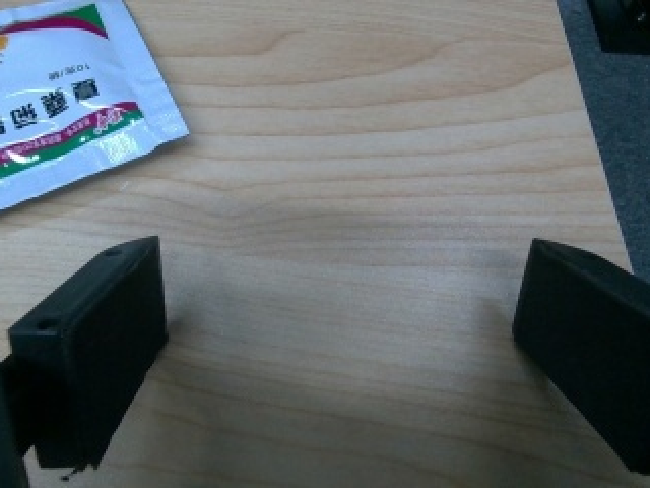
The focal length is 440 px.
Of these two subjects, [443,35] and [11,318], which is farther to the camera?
[443,35]

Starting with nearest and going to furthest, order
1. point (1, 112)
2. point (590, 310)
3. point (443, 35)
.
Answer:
point (590, 310) → point (1, 112) → point (443, 35)

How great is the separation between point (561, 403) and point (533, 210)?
5.0cm

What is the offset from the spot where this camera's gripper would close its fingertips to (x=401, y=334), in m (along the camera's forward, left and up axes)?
(-0.008, -0.016, -0.015)

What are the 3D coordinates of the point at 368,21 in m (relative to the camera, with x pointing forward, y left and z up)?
(0.156, -0.015, 0.078)

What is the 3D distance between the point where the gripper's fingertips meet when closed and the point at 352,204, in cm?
1.9

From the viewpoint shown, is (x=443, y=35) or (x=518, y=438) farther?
(x=443, y=35)

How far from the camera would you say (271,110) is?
13.4 centimetres

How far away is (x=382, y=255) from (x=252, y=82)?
7.1 centimetres

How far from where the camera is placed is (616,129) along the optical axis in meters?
1.034

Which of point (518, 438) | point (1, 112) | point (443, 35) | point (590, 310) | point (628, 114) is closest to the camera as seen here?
point (590, 310)

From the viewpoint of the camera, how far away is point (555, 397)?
100 millimetres

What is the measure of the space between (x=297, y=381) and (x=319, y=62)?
10.2 cm

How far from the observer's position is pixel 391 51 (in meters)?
0.149

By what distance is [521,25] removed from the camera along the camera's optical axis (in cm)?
15.8

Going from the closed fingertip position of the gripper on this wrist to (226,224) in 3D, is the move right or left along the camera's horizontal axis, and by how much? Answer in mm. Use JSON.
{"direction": "left", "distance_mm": 27}

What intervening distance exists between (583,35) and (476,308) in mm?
1361

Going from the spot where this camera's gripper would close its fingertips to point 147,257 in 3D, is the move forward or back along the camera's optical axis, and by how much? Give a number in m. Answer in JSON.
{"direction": "back", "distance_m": 0.034}

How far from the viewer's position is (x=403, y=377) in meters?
0.100

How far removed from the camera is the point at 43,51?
126mm

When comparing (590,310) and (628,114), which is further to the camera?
(628,114)

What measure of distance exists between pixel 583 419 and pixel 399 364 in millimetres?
40

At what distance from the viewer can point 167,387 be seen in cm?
9.5

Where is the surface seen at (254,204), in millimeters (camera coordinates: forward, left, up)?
(118, 19, 11)

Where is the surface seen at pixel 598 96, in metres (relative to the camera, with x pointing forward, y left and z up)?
(1.079, -0.641, 0.348)

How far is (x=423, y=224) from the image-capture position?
0.118 metres

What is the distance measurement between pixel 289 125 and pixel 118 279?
0.254 feet
